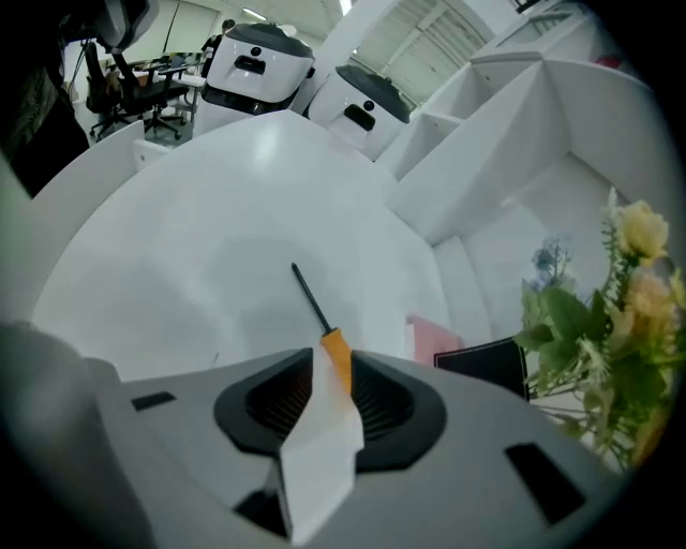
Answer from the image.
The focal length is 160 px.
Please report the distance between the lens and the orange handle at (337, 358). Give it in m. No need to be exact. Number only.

0.13

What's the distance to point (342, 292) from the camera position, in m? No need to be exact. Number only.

0.19

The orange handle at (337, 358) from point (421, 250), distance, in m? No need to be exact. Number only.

0.36

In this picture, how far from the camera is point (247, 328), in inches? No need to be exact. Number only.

5

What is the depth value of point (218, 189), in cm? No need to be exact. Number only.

16

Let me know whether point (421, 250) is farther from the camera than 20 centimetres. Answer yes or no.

Yes

